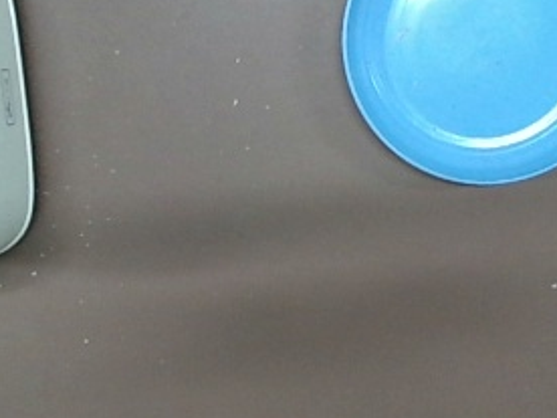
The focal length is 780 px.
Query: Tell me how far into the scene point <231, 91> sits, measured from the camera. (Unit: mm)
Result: 559
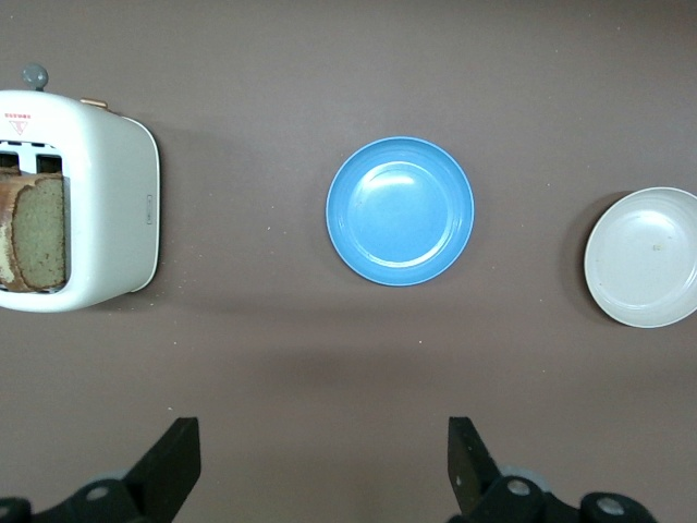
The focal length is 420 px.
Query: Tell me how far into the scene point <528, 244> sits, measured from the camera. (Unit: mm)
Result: 601
